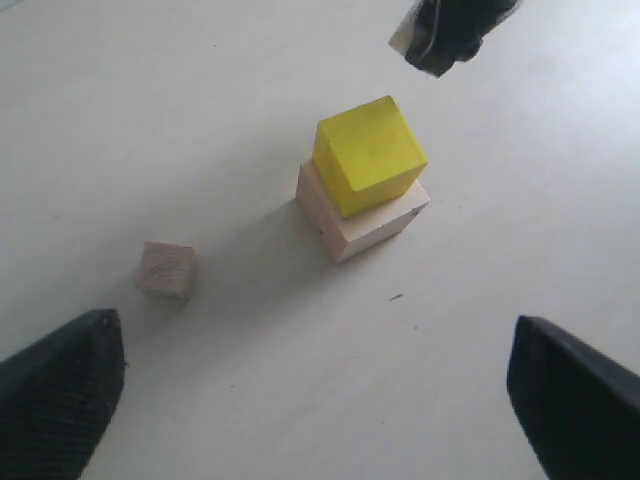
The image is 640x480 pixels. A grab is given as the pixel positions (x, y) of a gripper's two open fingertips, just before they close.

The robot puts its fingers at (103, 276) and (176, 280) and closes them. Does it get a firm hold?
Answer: No

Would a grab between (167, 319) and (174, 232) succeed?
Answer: Yes

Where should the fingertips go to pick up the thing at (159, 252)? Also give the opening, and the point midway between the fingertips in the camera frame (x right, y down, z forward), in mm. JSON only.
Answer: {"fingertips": [[135, 271], [206, 278]], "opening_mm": 61, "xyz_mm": [-129, 50, 433]}

